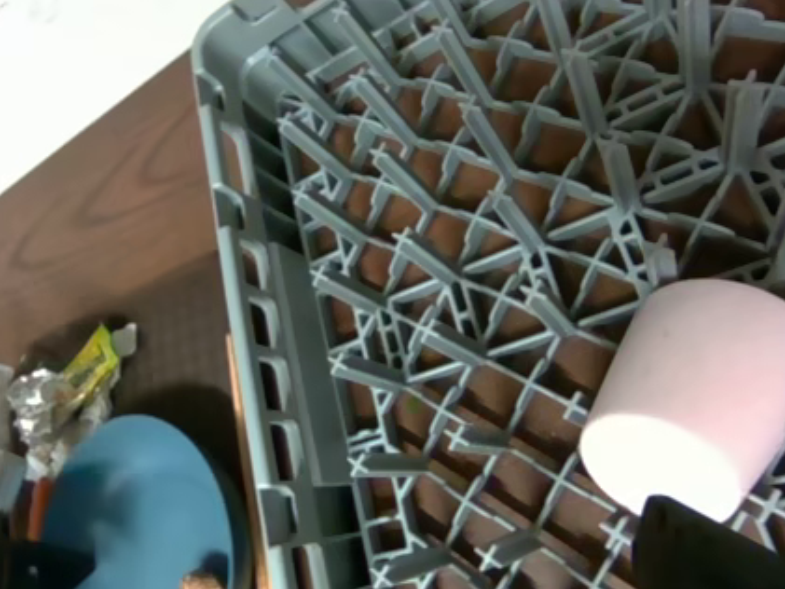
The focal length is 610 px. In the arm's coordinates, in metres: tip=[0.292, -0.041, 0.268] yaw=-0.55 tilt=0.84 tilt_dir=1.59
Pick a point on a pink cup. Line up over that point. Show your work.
Pink cup: pixel (718, 368)
Where the gripper would land: (591, 503)
Error right in the image ≈ 0.061 m
Error up in the image ≈ 0.053 m
Image right, in the arm's axes = (cos(yaw), sin(yaw)) = (cos(-0.55), sin(-0.55)) = (0.853, -0.523)
Image up, in the arm's axes = (-sin(yaw), cos(yaw)) = (0.523, 0.853)
Move = error right × image right + error up × image up = 0.061 × (0.853, -0.523) + 0.053 × (0.523, 0.853) = (0.080, 0.013) m
Target = tip + move = (0.292, -0.041) + (0.080, 0.013) = (0.372, -0.028) m
Length of the move = √(0.080² + 0.013²) = 0.081 m
Lined up before the move (within 0.02 m)? 0.081 ≥ 0.02, so no
